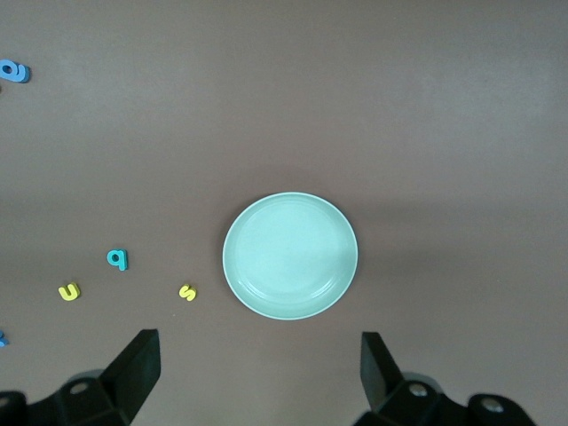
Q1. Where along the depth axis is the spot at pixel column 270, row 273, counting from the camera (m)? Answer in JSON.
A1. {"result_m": 0.530}

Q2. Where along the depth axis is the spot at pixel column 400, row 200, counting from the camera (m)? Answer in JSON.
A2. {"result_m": 0.520}

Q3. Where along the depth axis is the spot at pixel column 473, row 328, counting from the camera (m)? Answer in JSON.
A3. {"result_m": 0.579}

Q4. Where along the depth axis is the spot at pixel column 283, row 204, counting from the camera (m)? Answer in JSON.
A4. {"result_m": 0.504}

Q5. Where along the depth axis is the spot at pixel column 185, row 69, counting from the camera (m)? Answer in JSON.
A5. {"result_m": 0.459}

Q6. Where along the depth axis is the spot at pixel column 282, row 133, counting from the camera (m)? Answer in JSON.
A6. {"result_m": 0.487}

